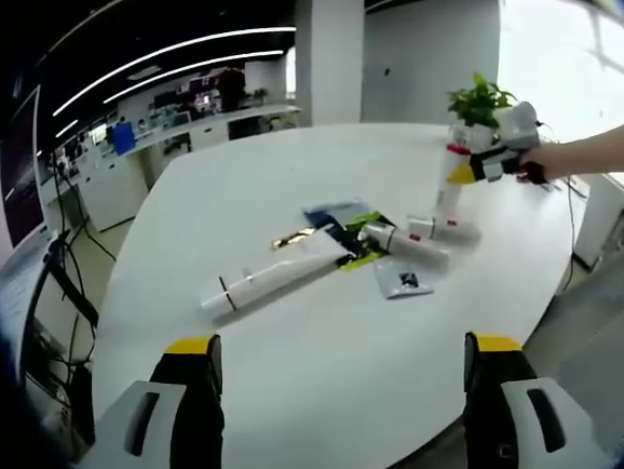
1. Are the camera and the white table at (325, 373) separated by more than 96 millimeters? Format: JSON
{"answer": true}
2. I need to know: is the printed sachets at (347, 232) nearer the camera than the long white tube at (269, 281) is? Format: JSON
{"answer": false}
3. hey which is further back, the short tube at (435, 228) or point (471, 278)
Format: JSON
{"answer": "short tube at (435, 228)"}
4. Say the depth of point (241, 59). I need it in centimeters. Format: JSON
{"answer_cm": 412.9}
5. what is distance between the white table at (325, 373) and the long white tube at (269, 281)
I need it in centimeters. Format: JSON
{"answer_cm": 11.5}
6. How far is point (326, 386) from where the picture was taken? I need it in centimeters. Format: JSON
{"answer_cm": 16.6}
